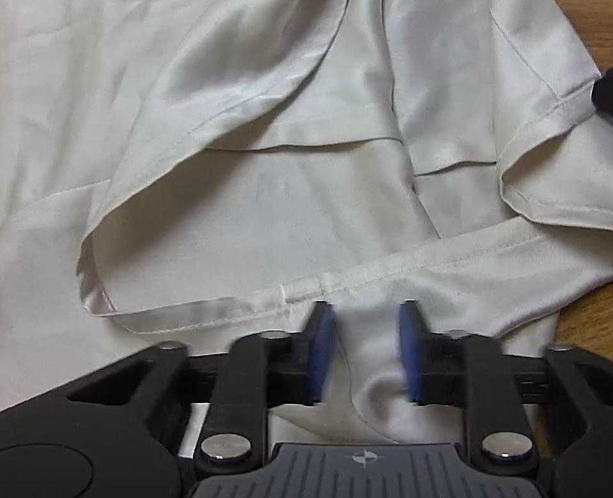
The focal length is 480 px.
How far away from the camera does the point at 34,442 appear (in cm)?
6.1

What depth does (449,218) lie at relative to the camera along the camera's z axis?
0.566 ft

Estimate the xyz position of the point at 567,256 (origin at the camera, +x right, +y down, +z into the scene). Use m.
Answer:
(0.093, 0.005, 0.154)

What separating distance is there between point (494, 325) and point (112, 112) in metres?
0.174

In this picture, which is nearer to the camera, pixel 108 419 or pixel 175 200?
pixel 108 419

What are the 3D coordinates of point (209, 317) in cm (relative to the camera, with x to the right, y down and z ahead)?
(-3.5, 2.5, 16.7)

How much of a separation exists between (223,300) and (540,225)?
4.64 inches

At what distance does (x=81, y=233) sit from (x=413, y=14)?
0.171m

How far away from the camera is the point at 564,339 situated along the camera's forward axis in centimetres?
15.5

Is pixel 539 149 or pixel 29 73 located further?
pixel 29 73

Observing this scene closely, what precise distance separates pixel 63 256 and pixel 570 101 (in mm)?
208

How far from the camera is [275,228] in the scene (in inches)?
6.98

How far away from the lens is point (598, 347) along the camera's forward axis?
0.158 metres

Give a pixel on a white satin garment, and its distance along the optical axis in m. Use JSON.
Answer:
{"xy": [103, 30], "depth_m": 0.199}

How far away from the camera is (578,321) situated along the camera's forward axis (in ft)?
0.518

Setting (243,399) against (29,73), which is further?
(29,73)

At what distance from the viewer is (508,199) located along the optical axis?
0.527 feet

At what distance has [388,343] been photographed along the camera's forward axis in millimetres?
153
